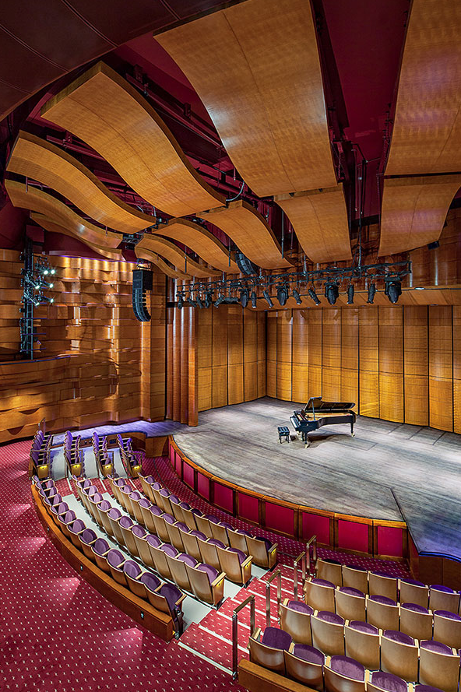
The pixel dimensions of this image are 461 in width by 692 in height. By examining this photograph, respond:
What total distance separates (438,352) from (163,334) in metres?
6.90

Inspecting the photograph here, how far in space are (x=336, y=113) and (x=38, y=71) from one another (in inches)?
123

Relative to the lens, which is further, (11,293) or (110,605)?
(11,293)

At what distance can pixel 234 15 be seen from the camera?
228 cm

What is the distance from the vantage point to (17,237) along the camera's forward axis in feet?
25.7

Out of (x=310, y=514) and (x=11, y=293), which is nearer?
(x=310, y=514)

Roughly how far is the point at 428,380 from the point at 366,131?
634 cm

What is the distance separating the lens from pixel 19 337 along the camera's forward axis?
26.5 ft

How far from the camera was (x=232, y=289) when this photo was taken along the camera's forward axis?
29.3ft

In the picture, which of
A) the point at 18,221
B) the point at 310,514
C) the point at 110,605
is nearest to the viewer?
the point at 110,605

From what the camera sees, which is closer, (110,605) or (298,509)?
(110,605)

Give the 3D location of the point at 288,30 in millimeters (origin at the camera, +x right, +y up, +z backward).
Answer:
(382, 2081, -2360)

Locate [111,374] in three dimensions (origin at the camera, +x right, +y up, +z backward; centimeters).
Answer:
(-314, -74, -945)

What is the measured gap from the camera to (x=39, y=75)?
1874 millimetres

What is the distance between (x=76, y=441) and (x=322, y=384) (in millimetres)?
7031

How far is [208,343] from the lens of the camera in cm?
1058

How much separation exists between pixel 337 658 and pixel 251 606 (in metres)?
0.65

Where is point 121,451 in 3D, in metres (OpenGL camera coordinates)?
(-2.28, -2.20, -7.43)

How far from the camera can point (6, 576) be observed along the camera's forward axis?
3.72 metres

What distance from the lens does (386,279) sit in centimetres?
650

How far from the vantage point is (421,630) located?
2.96 metres

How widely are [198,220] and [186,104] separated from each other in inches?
127

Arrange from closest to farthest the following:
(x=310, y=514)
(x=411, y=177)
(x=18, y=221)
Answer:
(x=411, y=177), (x=310, y=514), (x=18, y=221)
